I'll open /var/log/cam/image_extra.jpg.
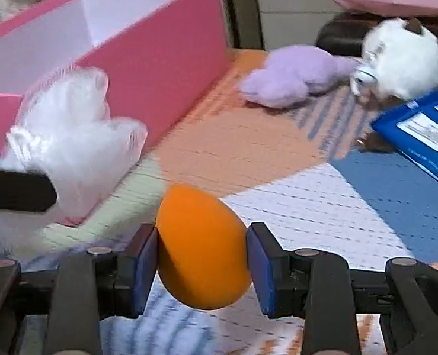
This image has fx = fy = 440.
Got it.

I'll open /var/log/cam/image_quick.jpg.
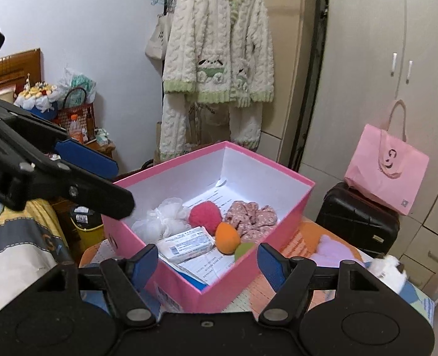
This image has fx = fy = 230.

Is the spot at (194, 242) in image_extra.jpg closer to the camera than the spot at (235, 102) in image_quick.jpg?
yes
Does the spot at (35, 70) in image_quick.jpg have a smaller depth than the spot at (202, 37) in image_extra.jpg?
no
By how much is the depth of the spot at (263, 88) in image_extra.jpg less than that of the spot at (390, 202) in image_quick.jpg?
31.8 cm
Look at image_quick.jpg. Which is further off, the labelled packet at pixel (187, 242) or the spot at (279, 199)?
the spot at (279, 199)
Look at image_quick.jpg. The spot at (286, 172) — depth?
about 40.5 cm
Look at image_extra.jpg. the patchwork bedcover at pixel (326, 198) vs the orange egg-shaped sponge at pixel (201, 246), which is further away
the patchwork bedcover
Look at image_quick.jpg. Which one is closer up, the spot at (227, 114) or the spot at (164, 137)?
the spot at (164, 137)
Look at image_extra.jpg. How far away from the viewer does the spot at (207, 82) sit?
about 45.9 cm
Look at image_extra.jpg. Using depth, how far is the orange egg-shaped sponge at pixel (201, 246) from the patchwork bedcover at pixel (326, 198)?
about 17.8 cm
